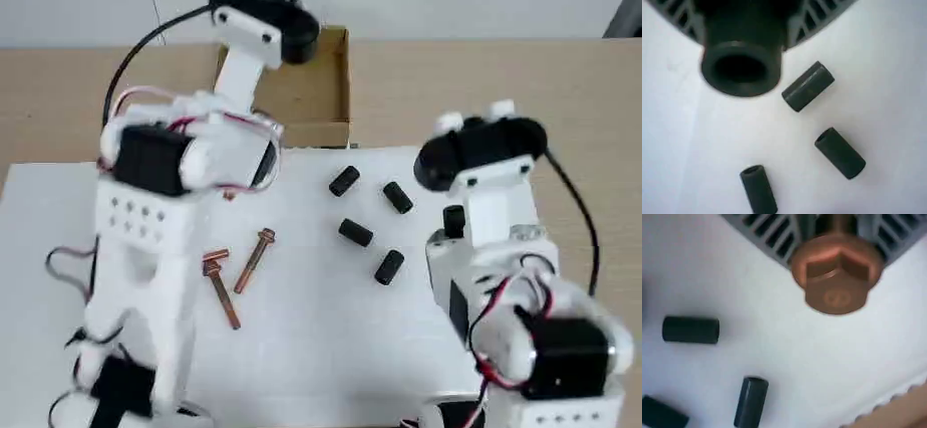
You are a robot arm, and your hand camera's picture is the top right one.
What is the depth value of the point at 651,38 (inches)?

12.3 inches

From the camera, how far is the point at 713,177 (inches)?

11.0 inches

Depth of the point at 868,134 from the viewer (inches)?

12.4 inches

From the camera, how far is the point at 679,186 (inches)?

10.7 inches

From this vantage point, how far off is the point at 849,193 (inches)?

11.5 inches

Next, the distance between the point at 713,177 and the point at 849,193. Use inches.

7.7 inches

